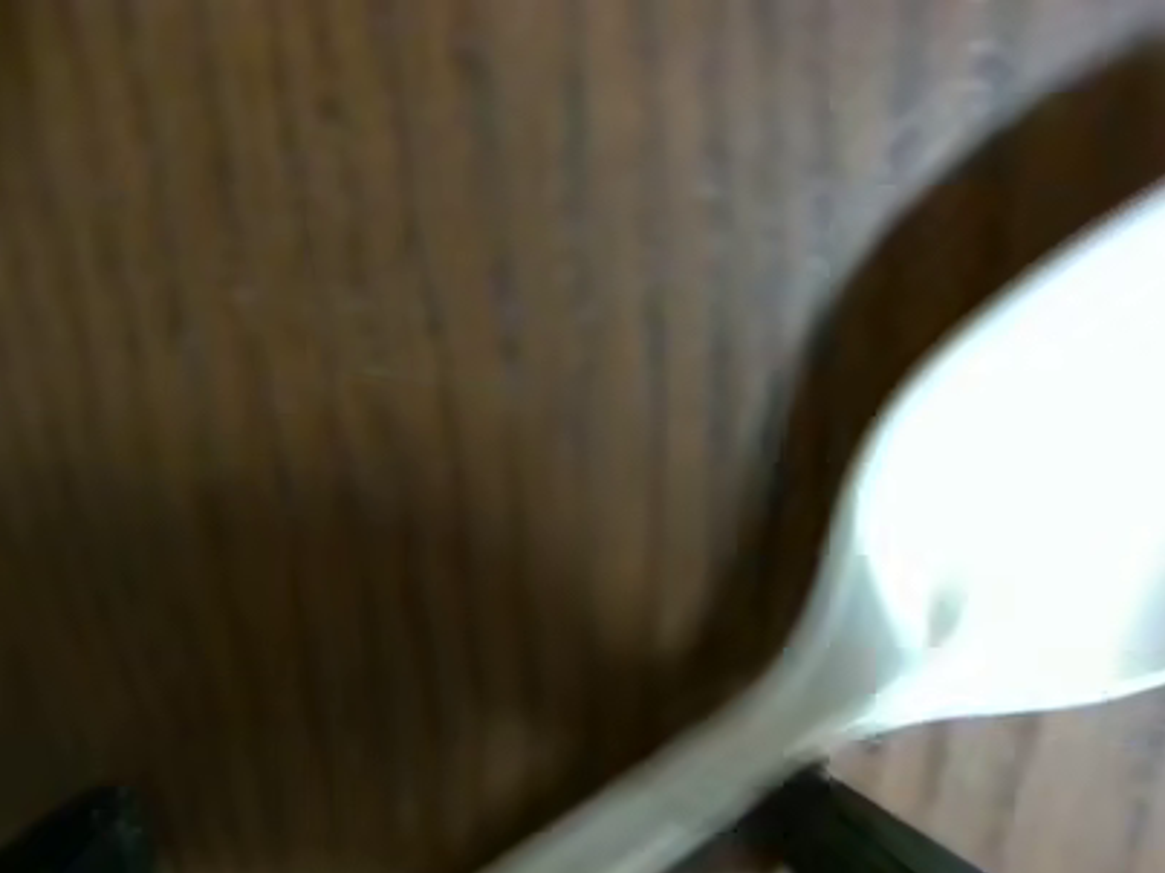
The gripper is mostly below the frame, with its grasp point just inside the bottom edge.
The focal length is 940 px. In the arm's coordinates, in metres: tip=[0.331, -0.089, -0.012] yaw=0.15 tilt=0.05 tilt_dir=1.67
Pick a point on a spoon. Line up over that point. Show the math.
Spoon: at (1111, 518)
Spot straight below the gripper: (449, 845)
Error right in the image: about 0.054 m
Error up in the image: about 0.039 m
Image right, in the arm's axes = (cos(yaw), sin(yaw)) = (cos(0.15), sin(0.15)) = (0.989, 0.149)
Image up, in the arm's axes = (-sin(yaw), cos(yaw)) = (-0.149, 0.989)
Move = error right * image right + error up * image up = 0.054 * (0.989, 0.149) + 0.039 * (-0.149, 0.989) = (0.048, 0.047) m
New position = tip + move = (0.331, -0.089) + (0.048, 0.047) = (0.379, -0.042) m
Length of the move = sqrt(0.048^2 + 0.047^2) = 0.067 m
Already lined up (within 0.02 m)? 0.067 >= 0.02, so no
